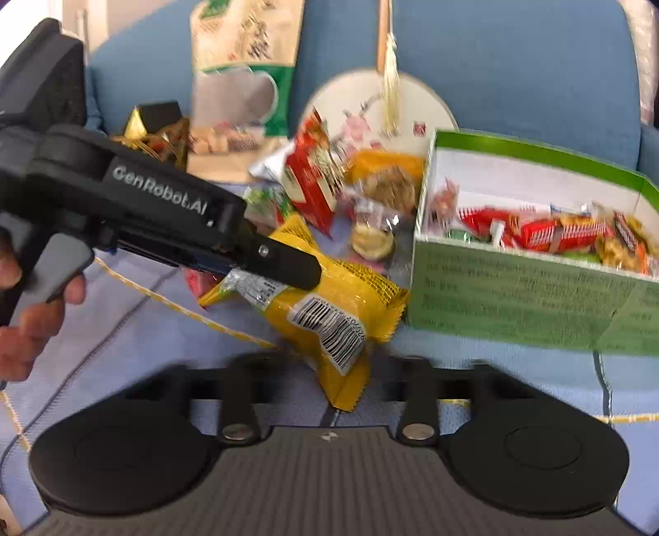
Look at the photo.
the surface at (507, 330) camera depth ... 16.3 centimeters
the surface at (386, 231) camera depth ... 22.2 centimeters
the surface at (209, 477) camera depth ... 4.2 centimeters
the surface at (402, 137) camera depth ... 32.4 centimeters
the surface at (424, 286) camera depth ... 16.3 centimeters
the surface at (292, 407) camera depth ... 14.8 centimeters
